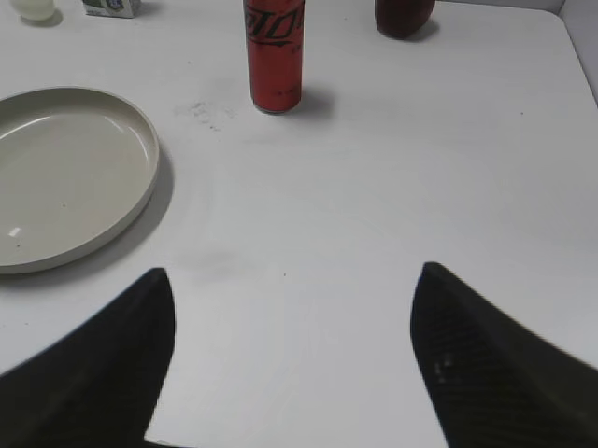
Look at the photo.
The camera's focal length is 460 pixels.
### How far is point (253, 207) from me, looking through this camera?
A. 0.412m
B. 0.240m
A.

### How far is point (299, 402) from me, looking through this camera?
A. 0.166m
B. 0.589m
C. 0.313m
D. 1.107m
C.

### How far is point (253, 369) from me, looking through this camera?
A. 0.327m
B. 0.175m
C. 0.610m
A.

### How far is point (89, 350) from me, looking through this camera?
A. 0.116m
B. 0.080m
B.

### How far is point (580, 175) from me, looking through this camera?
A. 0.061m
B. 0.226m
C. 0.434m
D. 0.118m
C.

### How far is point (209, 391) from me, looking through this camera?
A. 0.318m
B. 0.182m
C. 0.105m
A.

